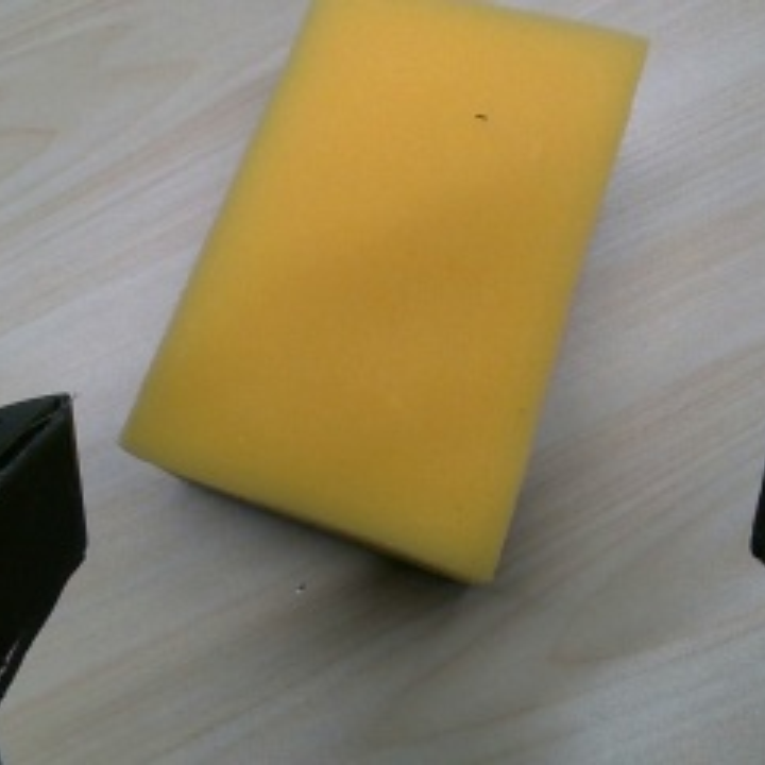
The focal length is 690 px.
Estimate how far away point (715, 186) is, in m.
0.161
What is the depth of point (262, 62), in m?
0.183
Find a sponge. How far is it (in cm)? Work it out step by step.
Pixel: (396, 278)
Opposite edges: (225, 201), (567, 314)
Size in the image = sqrt((567 - 225)**2 + (314 - 201)**2) = 360 px
Physical size ~ 6.7 cm
Depth = focal length * physical size / size in the image = 690 * 6.7 / 360 = 12.8 cm
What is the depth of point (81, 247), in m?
0.176
